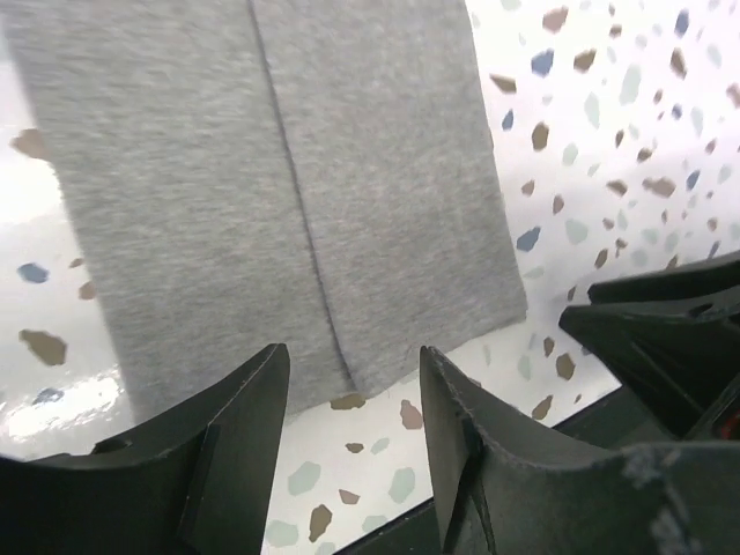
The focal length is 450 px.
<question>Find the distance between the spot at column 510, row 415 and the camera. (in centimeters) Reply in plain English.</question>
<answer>The spot at column 510, row 415 lies at roughly 9 cm from the camera.</answer>
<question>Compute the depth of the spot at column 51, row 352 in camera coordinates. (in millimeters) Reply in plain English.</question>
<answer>Looking through the camera, the spot at column 51, row 352 is about 186 mm away.</answer>
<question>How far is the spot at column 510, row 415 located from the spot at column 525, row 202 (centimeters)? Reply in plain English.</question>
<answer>The Euclidean distance from the spot at column 510, row 415 to the spot at column 525, row 202 measures 20 cm.</answer>
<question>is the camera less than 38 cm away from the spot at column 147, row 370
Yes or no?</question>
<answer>yes</answer>
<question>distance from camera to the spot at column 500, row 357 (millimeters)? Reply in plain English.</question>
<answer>From the viewpoint of this photo, the spot at column 500, row 357 is 272 mm away.</answer>
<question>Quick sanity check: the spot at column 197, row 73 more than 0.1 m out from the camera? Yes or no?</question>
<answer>yes</answer>
